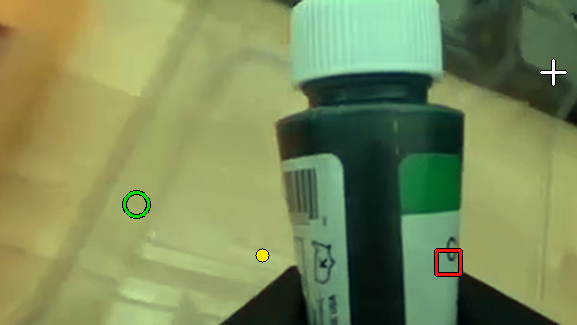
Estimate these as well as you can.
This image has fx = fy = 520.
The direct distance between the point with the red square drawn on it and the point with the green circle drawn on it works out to 201 mm.
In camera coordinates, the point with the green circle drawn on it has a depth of 255 mm.
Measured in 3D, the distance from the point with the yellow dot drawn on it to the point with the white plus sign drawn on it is 244 mm.
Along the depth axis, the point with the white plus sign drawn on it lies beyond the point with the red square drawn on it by 272 mm.
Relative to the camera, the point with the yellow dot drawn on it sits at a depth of 259 mm.
